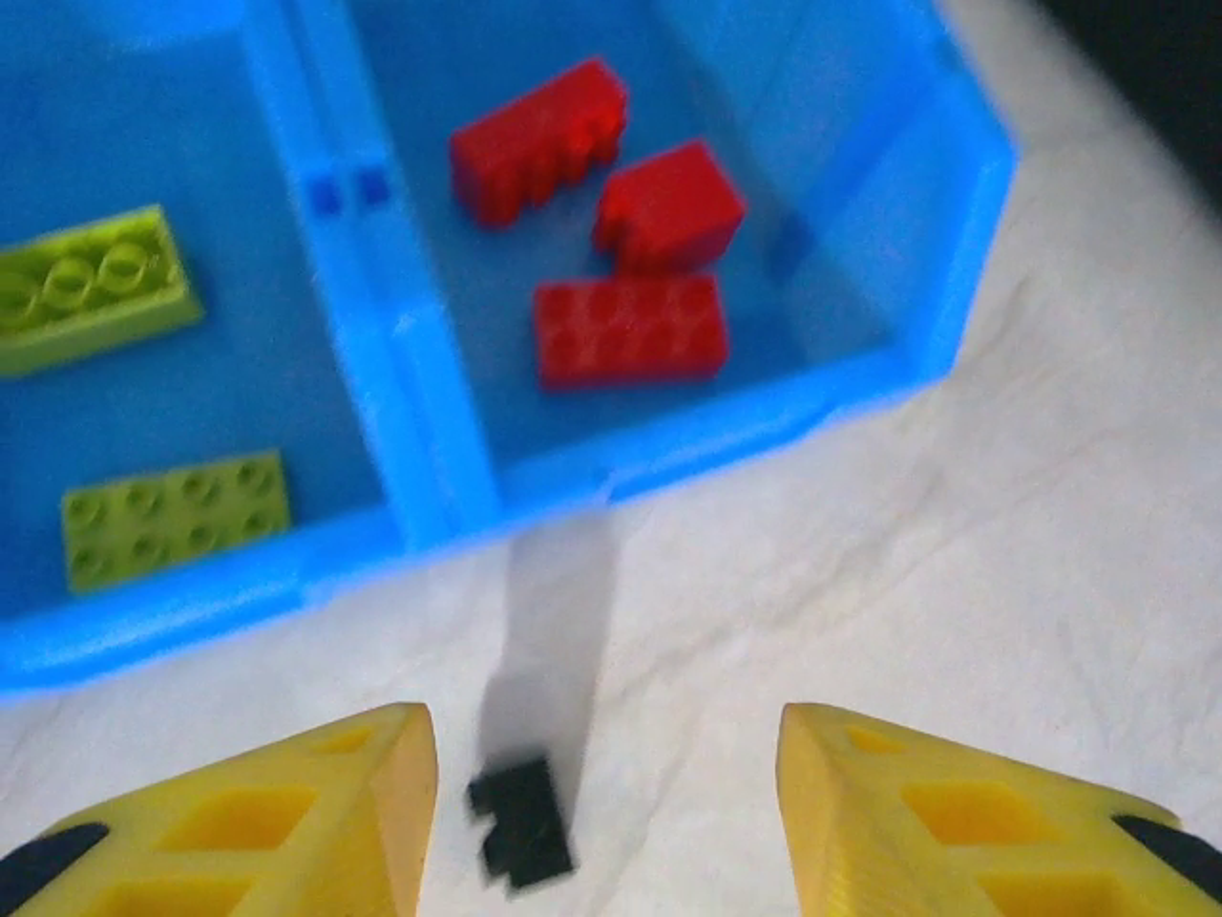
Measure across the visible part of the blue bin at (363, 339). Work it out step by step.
True size ≈ 26.1 cm
Edges: (140, 344), (957, 344)
Size in the image = 957 − 140 = 817 px
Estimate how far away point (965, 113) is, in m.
0.18
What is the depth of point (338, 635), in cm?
23.6
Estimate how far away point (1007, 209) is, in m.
0.31
